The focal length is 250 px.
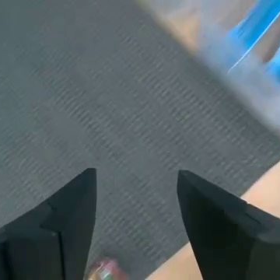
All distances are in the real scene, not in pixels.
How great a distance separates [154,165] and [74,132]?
8.8cm

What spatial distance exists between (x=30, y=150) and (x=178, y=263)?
7.30 inches

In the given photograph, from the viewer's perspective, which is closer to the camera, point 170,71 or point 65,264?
point 65,264

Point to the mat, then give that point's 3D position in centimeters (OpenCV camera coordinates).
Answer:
[21,101], at (-13.1, -4.3, 26.3)

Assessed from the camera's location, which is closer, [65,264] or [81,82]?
[65,264]

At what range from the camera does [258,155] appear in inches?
9.37

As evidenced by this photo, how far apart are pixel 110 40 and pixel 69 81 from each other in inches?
2.40

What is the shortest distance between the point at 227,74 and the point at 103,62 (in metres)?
0.12

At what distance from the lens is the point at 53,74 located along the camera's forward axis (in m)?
0.26

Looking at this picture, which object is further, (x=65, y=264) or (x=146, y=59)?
(x=146, y=59)

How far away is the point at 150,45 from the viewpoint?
255 millimetres

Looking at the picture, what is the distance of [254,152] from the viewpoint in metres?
0.24

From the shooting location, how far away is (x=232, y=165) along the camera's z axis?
23.9 cm

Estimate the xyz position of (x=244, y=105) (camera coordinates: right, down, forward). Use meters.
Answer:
(0.096, -0.032, 0.243)

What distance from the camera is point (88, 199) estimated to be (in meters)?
0.09

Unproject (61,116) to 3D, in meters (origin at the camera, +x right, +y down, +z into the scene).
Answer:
(-0.083, -0.025, 0.258)

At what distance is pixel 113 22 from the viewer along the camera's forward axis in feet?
0.85

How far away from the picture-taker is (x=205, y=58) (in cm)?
24.9
